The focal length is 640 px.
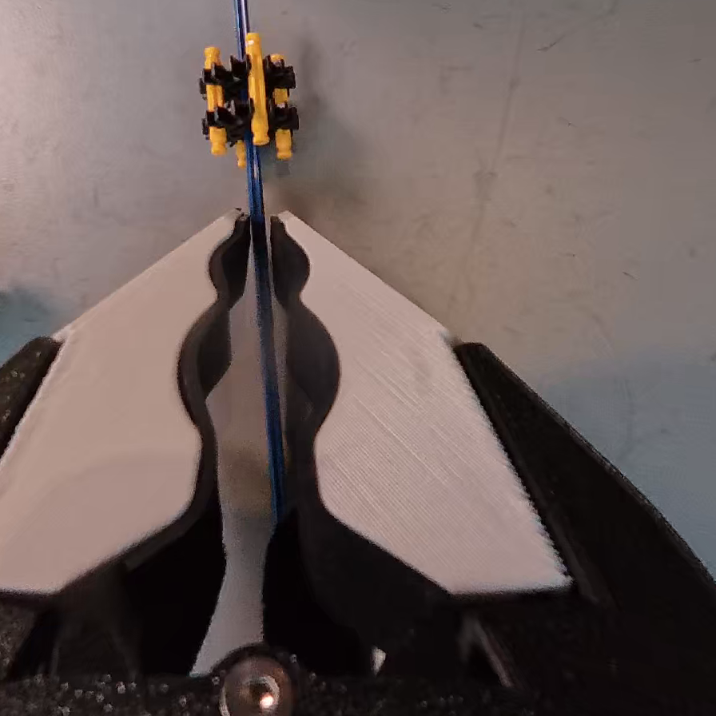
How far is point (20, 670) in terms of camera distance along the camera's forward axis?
57 mm

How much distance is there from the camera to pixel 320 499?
75mm

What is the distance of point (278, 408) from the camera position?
15.1 centimetres

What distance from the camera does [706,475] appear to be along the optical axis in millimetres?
154

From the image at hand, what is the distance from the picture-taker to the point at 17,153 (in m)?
0.16

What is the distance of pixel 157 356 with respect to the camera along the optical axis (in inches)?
3.59

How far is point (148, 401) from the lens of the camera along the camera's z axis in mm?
84

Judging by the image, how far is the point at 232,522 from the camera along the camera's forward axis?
15.1 cm
